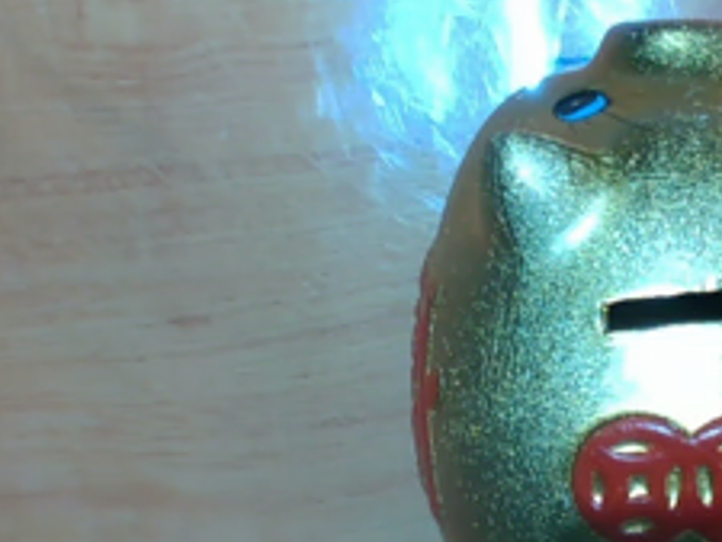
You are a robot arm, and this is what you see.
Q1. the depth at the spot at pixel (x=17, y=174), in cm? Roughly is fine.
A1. 44 cm

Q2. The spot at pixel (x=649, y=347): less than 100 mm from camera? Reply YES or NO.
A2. NO

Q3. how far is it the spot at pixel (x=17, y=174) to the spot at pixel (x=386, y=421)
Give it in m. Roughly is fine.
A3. 0.13 m

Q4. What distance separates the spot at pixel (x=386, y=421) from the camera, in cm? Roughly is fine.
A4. 43 cm

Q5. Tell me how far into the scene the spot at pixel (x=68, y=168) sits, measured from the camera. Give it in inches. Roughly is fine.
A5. 17 in

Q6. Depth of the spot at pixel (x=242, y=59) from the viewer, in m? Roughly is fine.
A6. 0.43 m

